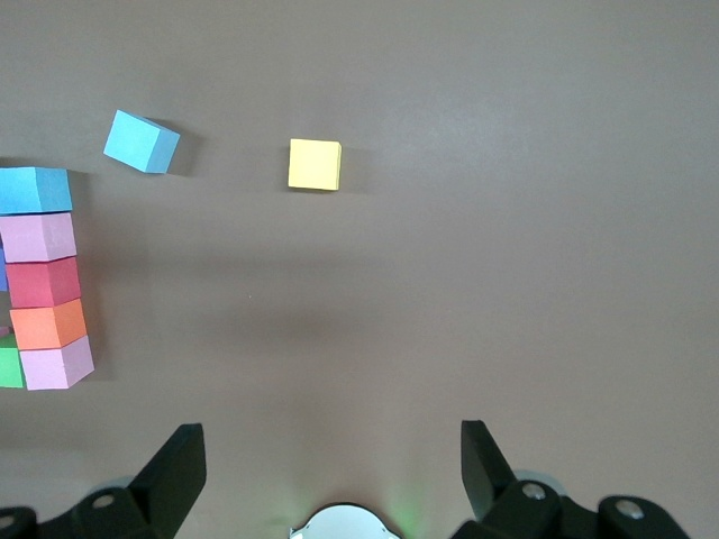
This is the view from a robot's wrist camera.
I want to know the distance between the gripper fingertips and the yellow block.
44.2 cm.
